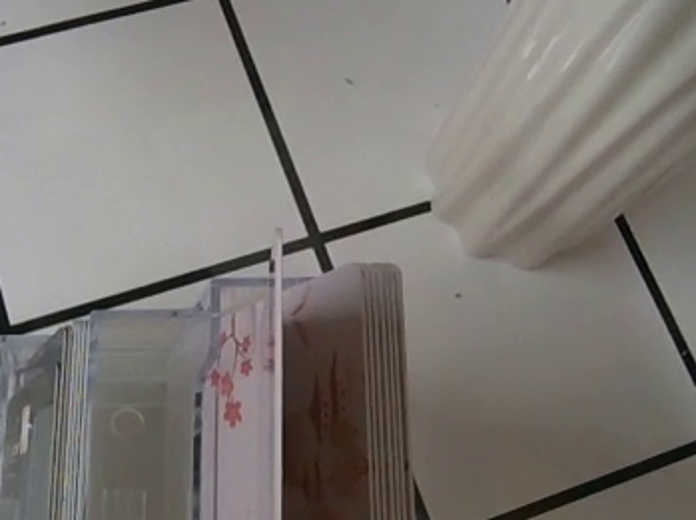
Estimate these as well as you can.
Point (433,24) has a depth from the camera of 0.289 m.
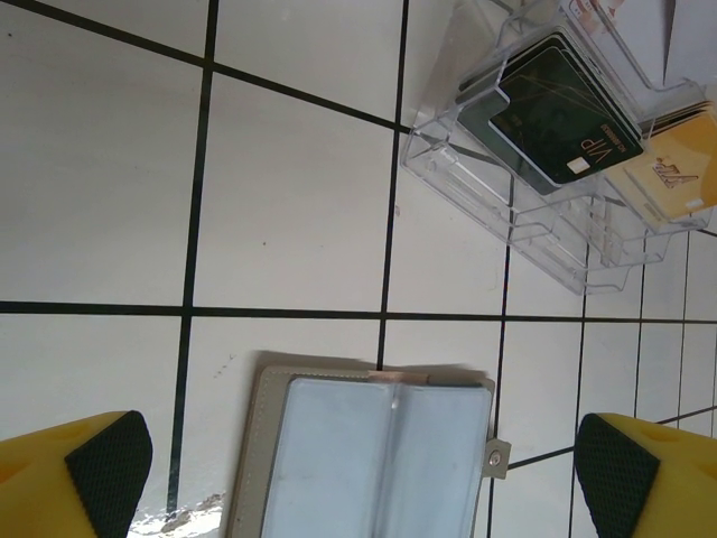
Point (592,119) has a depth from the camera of 0.216 m.
